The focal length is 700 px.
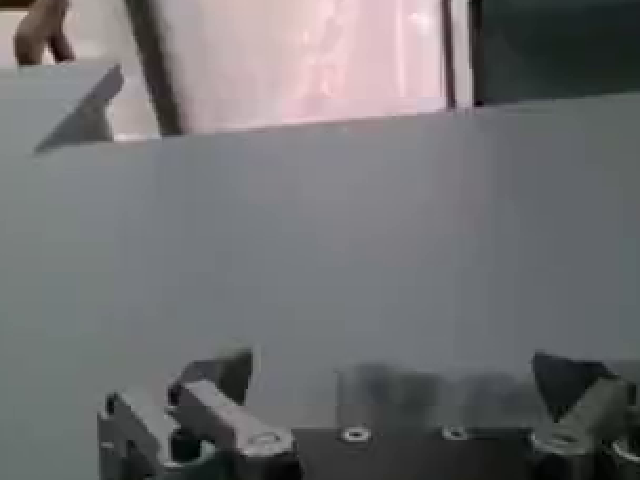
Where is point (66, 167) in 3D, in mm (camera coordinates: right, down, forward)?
(-170, -49, 473)

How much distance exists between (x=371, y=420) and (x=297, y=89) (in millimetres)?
1463

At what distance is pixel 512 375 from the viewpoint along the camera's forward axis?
10.14 inches

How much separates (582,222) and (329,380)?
0.151m

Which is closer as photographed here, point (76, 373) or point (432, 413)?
point (432, 413)

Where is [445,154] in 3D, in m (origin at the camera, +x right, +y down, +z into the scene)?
(0.075, -0.051, 0.411)

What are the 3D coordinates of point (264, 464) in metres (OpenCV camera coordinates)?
(-0.010, 0.043, 0.136)

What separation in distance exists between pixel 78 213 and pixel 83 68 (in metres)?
0.286

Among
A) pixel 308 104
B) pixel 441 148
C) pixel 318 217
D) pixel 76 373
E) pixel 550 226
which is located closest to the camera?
pixel 76 373

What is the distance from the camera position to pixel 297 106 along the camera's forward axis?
166.8 cm

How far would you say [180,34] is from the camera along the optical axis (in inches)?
63.59

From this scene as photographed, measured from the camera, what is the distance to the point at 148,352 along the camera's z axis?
0.303 m

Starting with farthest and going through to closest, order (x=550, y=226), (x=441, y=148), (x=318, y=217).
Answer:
(x=441, y=148) > (x=318, y=217) > (x=550, y=226)

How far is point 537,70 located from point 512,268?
3.651 feet

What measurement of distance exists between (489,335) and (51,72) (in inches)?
21.07

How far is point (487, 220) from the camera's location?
1.135 ft

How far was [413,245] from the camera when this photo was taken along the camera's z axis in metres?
0.337

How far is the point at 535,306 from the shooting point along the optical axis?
0.942 ft

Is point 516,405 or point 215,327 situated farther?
point 215,327

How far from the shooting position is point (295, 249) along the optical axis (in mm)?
351

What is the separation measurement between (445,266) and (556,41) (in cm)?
110.7

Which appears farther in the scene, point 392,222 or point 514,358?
point 392,222

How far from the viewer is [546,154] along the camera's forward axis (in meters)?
0.392
